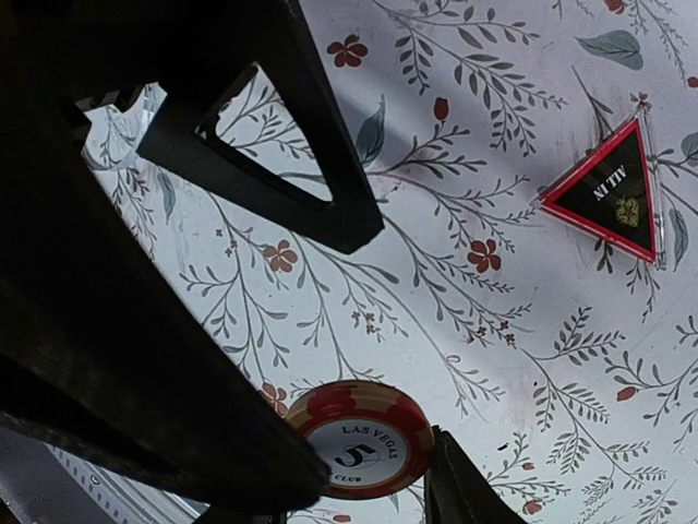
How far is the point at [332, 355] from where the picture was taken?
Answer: Its depth is about 167 mm.
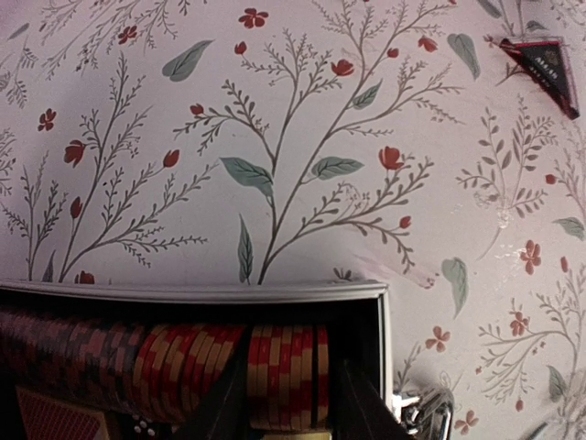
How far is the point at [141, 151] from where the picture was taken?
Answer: Its depth is about 144 mm.
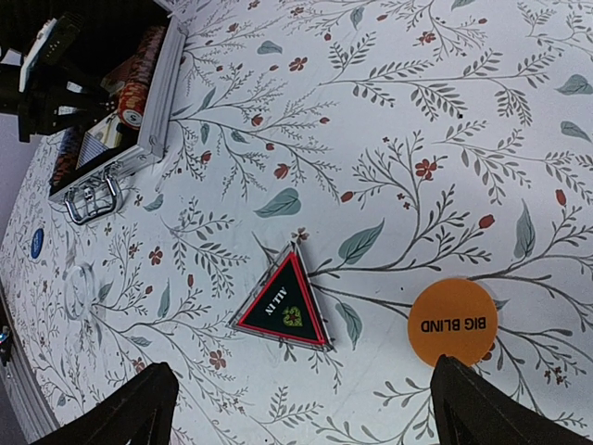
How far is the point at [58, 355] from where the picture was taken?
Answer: Its depth is about 285 mm.
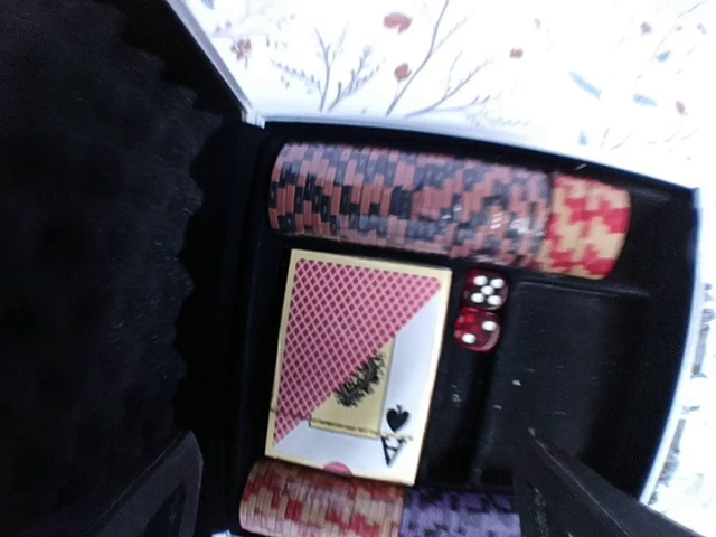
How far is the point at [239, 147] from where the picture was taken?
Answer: Its depth is about 141 mm.
